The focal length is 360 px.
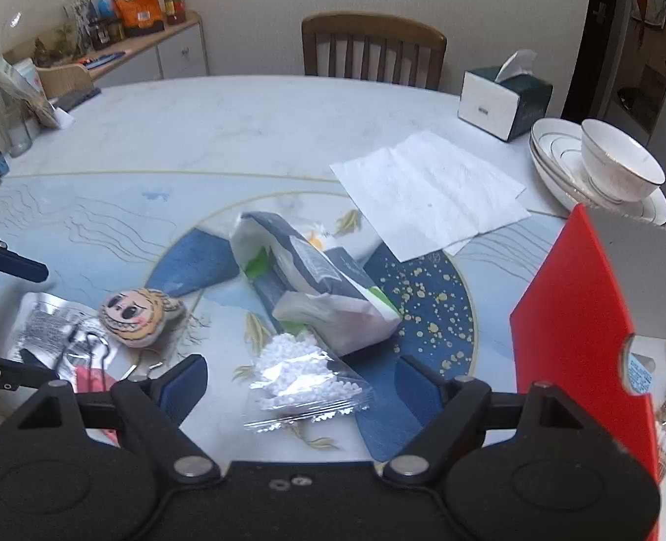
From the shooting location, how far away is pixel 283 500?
0.048m

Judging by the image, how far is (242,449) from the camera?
0.184 metres

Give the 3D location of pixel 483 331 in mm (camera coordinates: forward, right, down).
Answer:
(243, 108, 43)

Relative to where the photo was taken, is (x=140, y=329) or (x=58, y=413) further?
(x=140, y=329)

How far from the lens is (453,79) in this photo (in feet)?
3.533

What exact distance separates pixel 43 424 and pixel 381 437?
17.5 centimetres

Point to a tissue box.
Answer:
[503, 102]

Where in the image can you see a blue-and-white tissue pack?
[316,284]

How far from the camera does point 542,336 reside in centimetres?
19.4

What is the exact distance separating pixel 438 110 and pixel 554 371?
0.427 metres

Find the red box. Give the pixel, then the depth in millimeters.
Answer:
[571,328], 162 millimeters

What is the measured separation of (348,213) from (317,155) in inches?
4.06

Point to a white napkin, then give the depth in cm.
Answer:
(429, 190), 34.1 cm

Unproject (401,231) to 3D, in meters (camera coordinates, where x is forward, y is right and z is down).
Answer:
(0.304, 0.058, -0.033)

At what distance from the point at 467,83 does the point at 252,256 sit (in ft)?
1.279

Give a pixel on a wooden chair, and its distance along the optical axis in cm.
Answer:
[373, 25], 93.8 cm

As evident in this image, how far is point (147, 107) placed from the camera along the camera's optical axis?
1.606 ft

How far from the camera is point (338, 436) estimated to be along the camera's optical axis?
0.633ft

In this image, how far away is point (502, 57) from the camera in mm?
973

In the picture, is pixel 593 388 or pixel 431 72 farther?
pixel 431 72

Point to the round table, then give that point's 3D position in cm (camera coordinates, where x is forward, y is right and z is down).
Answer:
(213, 122), at (44.2, -15.7, -19.9)

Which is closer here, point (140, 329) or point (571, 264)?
point (571, 264)

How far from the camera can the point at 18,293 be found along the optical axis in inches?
9.57
